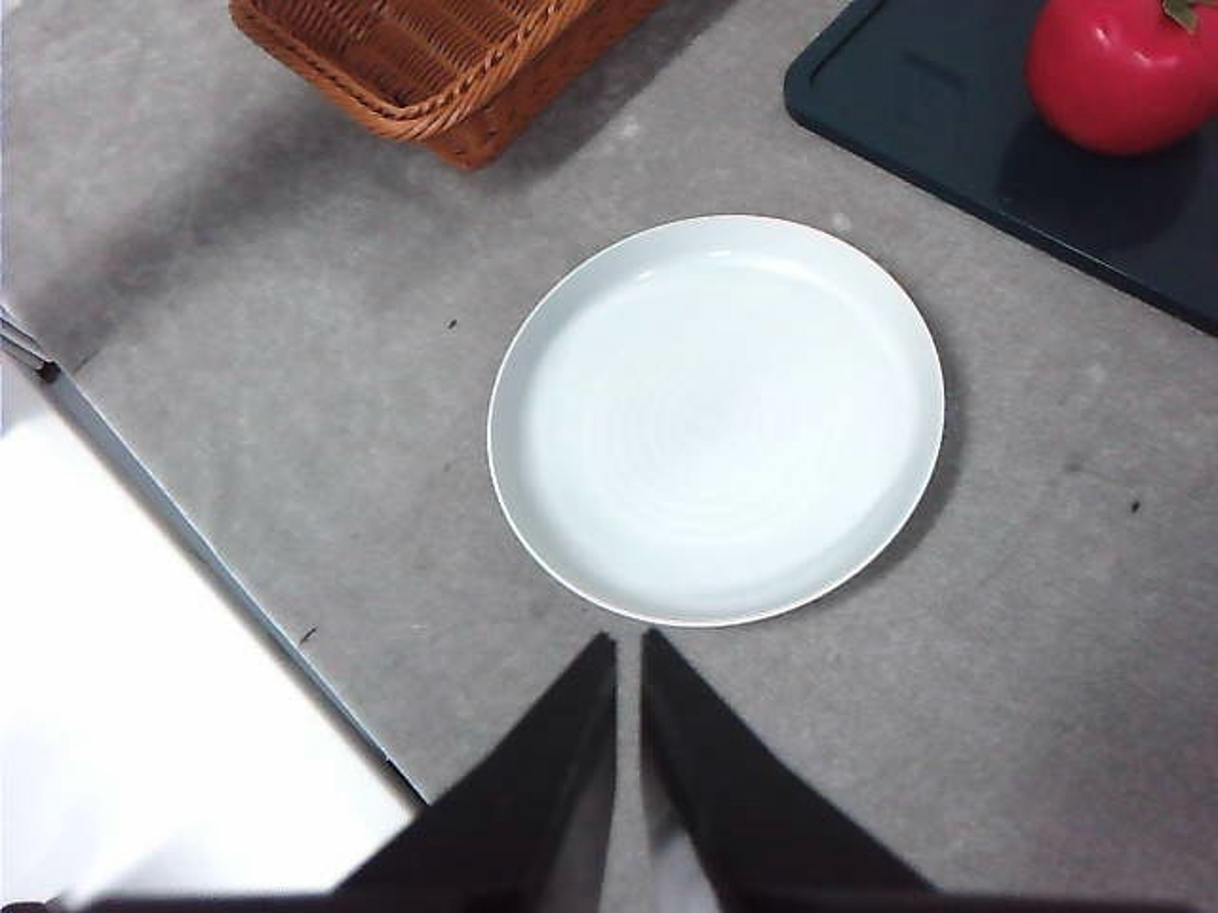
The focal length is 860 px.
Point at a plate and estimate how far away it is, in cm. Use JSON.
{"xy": [716, 419], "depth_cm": 36.1}
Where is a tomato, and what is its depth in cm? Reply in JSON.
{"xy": [1123, 71], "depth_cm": 32.1}
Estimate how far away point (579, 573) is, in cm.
34.0
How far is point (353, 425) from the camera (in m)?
0.406
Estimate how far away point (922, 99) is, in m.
0.401
